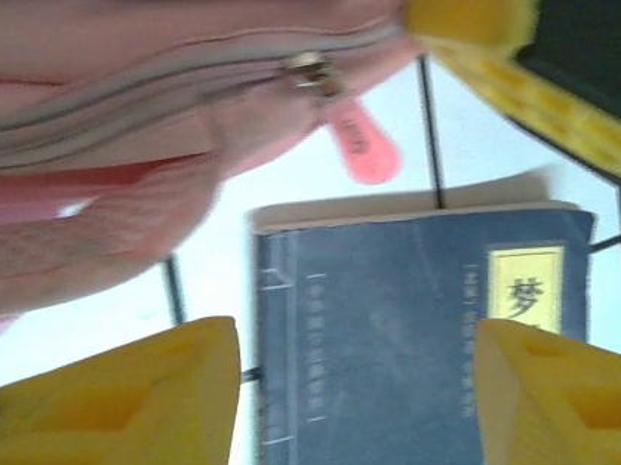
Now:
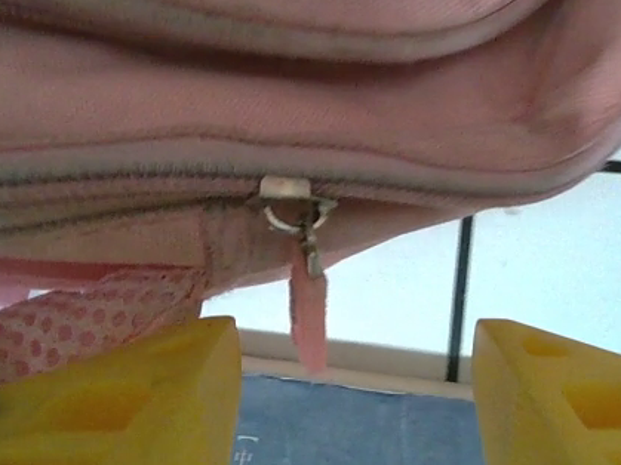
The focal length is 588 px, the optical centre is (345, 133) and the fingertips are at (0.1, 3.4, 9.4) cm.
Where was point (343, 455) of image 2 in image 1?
[383, 271]
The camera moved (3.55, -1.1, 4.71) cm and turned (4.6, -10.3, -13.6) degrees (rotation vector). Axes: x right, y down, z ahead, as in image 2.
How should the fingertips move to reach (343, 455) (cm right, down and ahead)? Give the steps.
Match in image 1: (383, 271)
Lens distortion: small
With the camera's turn undone = (383, 271) rotated by (-4.6, 10.3, 13.6) degrees = (451, 344)
Disparity in y = 344 - 455 = -111 px
Pixels from centre = 344 - 133 = 211 px
Depth = (focal length * move down - pixels from centre * move ahead) / disparity = (588 * (-1.1) - 211 * 4.71) / (-111) = (-646.8 - 993.81) / (-111) = -1640.61 / (-111) = 14.8 cm
Right of the camera = (x - centre x) * depth / focal length = (343 - 345) * 14.8 / 588 = -0.1 cm
Down from the camera = (y - centre y) * depth / focal length = (455 - 133) * 14.8 / 588 = 8.1 cm
Offset = (right, down, depth) - fingertips = (-0.1, 8.1, 14.8) - (0.1, 3.4, 9.4) = (-0.2, 4.7, 5.4) cm
Between the fingers? no
